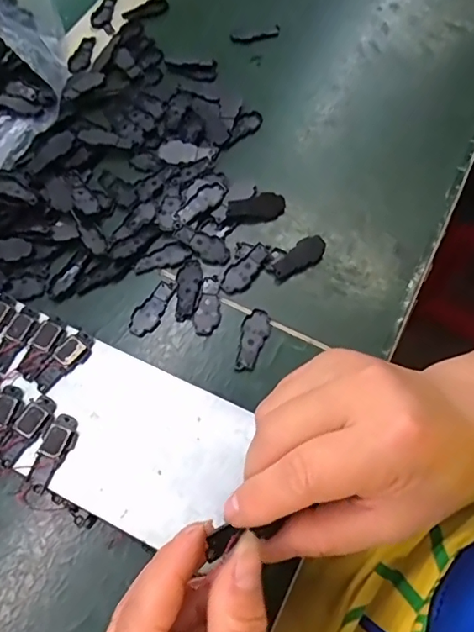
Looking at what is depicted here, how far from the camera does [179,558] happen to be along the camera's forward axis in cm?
18.3

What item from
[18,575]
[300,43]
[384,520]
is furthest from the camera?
[300,43]

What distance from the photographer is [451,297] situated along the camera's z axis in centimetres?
106.1

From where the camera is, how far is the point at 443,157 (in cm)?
35.4

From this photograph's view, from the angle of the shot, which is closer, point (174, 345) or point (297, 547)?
point (297, 547)

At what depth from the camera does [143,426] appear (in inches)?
10.46

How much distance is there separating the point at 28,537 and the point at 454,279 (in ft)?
3.342

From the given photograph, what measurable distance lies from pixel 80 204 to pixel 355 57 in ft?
0.816

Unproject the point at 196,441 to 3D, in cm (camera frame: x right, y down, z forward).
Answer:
(-2.1, 6.5, 26.0)

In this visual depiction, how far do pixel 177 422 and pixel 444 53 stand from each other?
358 mm

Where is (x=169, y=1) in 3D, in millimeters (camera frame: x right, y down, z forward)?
(-58, -272, 434)

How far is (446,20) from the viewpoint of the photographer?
1.358 feet

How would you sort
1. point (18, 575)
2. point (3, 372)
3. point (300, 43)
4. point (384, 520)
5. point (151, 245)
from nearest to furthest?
point (384, 520) → point (18, 575) → point (3, 372) → point (151, 245) → point (300, 43)

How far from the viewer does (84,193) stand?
1.114 ft

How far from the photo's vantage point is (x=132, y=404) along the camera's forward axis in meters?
0.271

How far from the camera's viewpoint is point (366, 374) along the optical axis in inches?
7.77

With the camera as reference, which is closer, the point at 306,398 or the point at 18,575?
the point at 306,398

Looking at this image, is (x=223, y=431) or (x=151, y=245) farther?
(x=151, y=245)

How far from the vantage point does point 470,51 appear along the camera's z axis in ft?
1.307

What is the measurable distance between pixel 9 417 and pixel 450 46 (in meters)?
0.420

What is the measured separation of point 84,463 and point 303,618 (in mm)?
193

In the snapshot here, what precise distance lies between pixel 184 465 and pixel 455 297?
0.951 m

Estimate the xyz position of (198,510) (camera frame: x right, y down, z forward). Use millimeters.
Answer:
(-19, 95, 246)
